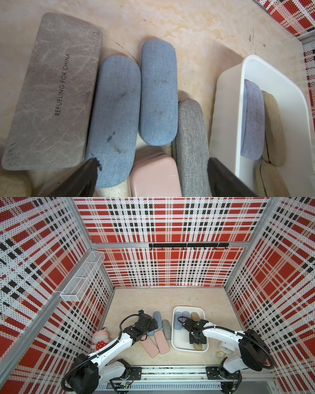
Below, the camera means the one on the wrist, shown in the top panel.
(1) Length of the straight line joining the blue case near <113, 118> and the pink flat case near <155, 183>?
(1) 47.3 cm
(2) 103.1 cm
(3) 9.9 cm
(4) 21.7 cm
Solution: (3)
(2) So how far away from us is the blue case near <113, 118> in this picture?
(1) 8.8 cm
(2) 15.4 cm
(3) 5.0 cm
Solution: (2)
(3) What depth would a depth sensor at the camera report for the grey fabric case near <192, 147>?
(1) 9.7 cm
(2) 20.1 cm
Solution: (2)
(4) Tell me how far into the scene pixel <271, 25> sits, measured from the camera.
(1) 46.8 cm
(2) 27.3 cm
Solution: (1)
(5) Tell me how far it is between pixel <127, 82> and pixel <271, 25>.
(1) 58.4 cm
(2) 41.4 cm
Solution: (1)
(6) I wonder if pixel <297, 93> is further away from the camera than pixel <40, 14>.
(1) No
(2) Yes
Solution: (2)
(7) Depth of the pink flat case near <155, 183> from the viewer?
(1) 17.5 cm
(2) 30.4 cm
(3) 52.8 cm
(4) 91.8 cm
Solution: (1)
